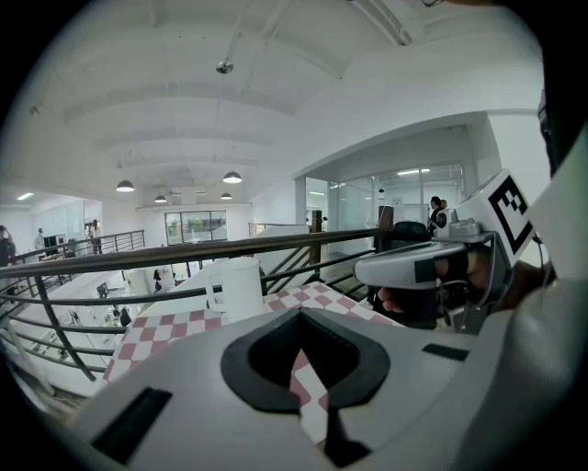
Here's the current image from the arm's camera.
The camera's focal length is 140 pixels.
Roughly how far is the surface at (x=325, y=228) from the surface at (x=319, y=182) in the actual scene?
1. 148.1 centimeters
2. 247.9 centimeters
1. 148.1 centimeters

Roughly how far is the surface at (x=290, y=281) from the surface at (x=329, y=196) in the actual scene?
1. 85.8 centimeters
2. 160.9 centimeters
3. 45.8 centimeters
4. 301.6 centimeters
4. 301.6 centimeters

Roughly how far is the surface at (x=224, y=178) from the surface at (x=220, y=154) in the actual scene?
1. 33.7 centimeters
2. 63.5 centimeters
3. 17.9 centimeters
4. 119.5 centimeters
4. 119.5 centimeters

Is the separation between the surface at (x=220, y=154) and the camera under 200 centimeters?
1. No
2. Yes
1. No

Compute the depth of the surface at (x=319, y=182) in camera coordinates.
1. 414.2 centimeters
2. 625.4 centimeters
1. 414.2 centimeters

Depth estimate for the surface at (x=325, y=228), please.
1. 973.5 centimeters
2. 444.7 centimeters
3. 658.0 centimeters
2. 444.7 centimeters

